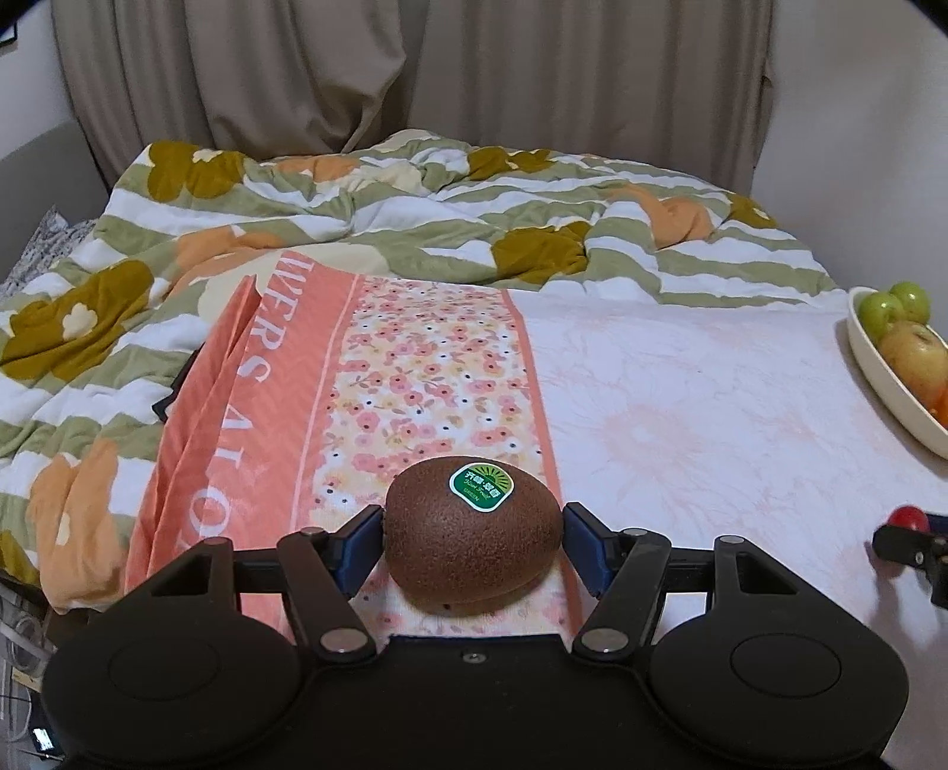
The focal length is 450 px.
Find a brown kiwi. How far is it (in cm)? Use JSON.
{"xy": [472, 530], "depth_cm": 13.0}
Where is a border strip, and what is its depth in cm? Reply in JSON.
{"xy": [266, 379], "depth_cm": 23.2}
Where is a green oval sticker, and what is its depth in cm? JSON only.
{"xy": [481, 485], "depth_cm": 13.8}
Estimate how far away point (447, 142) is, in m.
1.007
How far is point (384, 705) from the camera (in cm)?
4.8
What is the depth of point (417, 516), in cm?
13.3
